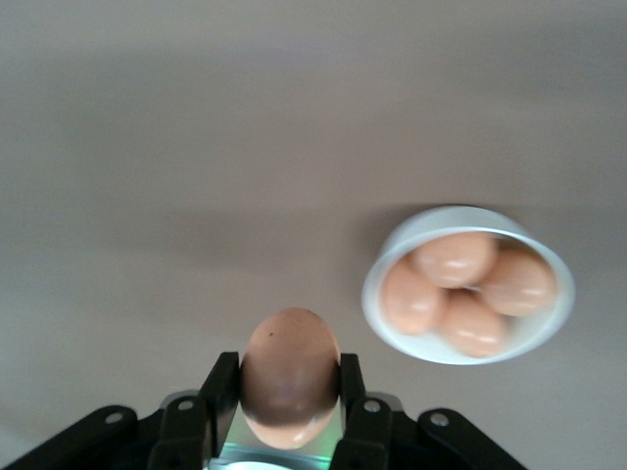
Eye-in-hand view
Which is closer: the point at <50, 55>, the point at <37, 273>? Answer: the point at <50, 55>
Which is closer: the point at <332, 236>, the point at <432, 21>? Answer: the point at <432, 21>
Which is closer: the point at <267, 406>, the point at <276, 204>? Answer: the point at <267, 406>
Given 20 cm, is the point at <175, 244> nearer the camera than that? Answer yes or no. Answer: no
